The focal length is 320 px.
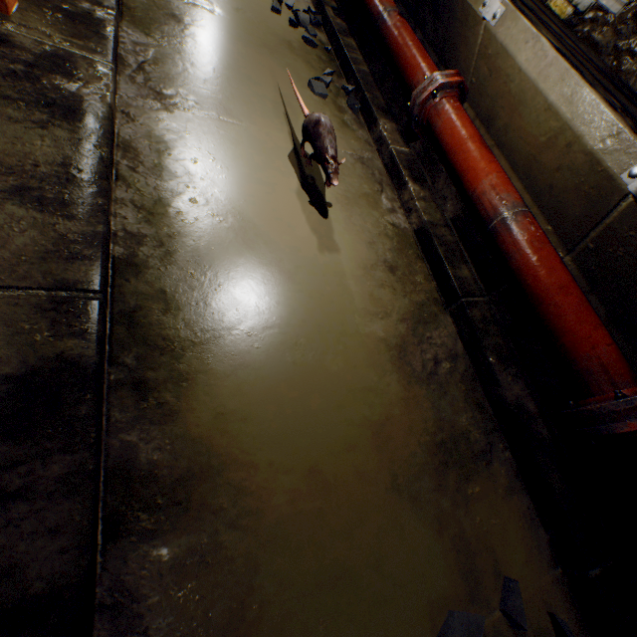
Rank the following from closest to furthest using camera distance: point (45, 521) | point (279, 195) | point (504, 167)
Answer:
point (45, 521), point (279, 195), point (504, 167)

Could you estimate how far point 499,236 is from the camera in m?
1.64

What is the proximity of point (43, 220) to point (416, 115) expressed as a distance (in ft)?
6.85

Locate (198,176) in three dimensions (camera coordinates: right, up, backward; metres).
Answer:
(-0.58, 0.69, -1.55)

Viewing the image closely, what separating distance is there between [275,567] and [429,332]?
124cm

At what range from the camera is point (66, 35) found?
144 cm

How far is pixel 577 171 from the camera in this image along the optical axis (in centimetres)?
138

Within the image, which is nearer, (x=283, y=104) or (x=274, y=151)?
(x=274, y=151)

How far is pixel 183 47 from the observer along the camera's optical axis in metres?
2.00

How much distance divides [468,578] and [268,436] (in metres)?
0.91

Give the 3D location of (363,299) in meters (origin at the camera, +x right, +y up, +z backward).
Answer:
(0.23, 0.10, -1.62)

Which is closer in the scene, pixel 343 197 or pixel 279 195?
pixel 279 195

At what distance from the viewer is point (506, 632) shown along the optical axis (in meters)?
1.14

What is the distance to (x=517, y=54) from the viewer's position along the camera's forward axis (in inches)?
60.6

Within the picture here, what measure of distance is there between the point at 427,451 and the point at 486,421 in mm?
427

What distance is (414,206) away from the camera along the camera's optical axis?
2.06 m

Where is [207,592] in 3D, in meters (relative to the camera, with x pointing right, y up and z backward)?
(-0.30, -0.75, -0.87)

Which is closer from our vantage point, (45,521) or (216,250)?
(45,521)

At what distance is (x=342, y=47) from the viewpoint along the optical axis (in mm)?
2773

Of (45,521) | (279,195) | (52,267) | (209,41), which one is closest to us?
(45,521)

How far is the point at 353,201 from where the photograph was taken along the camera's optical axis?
77.8 inches

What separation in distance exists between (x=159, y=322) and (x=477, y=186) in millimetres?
1722

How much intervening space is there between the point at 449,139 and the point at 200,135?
4.67ft
